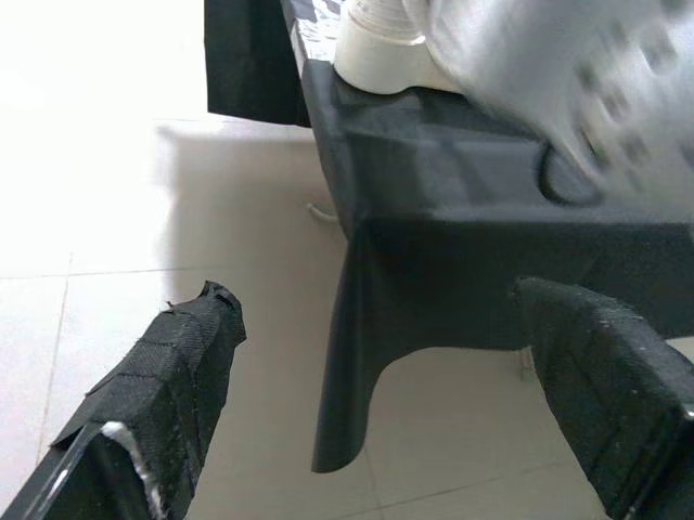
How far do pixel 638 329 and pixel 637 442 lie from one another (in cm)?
1.8

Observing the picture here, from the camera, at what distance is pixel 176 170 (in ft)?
3.56

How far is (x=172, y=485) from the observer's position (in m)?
0.07

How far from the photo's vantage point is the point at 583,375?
7.7 centimetres

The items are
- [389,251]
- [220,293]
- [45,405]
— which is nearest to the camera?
[220,293]

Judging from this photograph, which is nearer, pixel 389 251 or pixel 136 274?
pixel 389 251

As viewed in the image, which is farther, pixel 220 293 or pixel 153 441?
pixel 220 293

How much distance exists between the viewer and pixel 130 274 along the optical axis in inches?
35.60

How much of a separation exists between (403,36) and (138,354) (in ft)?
1.02

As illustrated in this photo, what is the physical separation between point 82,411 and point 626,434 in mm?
80

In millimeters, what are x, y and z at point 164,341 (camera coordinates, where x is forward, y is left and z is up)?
(73, 31, -13)

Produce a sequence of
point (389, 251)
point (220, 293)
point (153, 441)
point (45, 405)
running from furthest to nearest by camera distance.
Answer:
point (45, 405) > point (389, 251) > point (220, 293) > point (153, 441)

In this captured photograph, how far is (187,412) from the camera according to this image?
0.238ft

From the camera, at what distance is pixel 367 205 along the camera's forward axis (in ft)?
0.87

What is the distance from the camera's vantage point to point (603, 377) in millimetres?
73

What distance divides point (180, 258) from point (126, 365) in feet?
3.09

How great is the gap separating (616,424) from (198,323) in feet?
0.24

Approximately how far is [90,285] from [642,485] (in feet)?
3.22

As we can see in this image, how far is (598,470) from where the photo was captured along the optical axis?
74mm

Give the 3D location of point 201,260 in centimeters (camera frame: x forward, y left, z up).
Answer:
(95.6, 32.4, 0.4)

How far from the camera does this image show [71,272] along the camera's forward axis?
87.9 cm

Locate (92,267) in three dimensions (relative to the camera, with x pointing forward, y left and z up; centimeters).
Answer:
(89.5, 52.5, -0.9)
